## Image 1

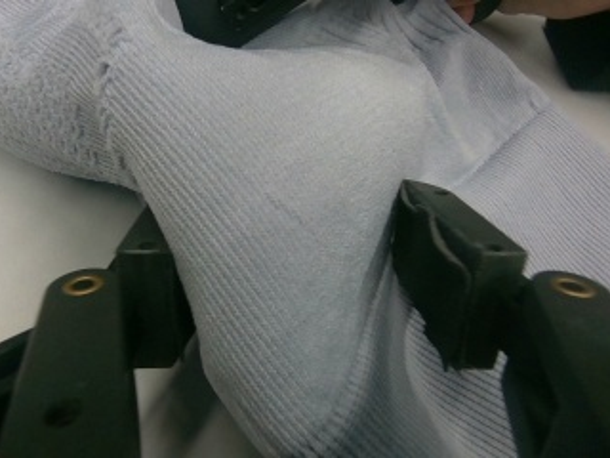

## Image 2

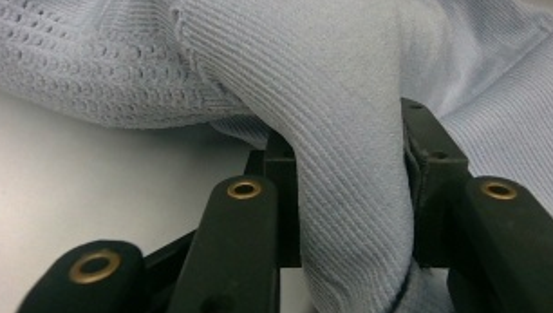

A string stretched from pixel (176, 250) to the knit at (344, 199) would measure 0.031m.
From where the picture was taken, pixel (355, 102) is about 0.075m away.
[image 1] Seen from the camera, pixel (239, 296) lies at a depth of 0.075m.
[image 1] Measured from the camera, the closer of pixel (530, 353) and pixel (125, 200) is pixel (530, 353).
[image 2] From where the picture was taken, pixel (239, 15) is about 0.077m away.
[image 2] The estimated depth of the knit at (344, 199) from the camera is 0.072m.
